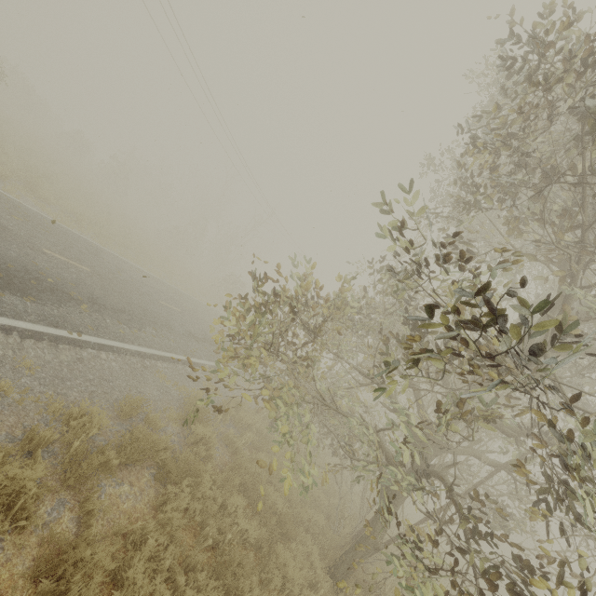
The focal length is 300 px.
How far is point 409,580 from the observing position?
3.65 m

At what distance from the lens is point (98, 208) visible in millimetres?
20953

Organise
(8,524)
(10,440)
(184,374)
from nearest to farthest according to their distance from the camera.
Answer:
(8,524)
(10,440)
(184,374)

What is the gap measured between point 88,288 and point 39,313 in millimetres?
2662

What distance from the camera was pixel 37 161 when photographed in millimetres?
16438

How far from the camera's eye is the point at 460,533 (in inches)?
1010

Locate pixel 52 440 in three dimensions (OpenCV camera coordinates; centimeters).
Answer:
(-342, 198, 415)

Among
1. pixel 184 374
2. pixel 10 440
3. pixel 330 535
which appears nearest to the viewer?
pixel 10 440

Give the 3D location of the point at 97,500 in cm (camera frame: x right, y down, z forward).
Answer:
(-270, 273, 401)

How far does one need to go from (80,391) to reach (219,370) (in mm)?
2666

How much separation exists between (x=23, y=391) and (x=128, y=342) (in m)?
3.64

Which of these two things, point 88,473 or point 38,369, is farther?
point 38,369

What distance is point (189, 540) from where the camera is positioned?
5.09 metres

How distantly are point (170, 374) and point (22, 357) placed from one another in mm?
4156

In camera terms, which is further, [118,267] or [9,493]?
[118,267]

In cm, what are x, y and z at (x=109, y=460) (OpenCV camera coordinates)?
(-292, 251, 461)

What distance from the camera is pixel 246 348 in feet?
18.8

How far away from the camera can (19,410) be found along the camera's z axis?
4.39 metres

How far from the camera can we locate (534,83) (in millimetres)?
3125

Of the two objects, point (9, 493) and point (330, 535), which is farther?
point (330, 535)
